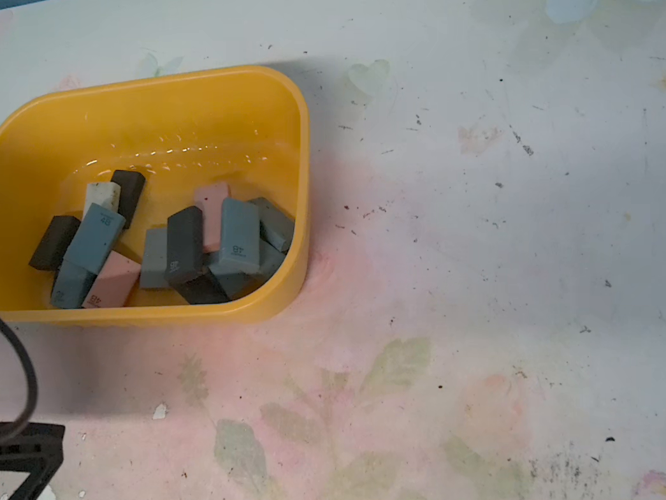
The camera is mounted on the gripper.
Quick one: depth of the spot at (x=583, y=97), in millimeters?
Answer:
335 mm
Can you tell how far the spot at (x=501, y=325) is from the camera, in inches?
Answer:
11.0 in
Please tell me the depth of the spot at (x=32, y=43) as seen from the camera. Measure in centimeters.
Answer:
45.4 cm
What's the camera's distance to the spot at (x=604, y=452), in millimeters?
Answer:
246 mm
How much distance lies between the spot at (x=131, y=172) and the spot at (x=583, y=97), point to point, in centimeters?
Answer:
35.0 cm
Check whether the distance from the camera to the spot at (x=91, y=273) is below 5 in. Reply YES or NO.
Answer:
NO
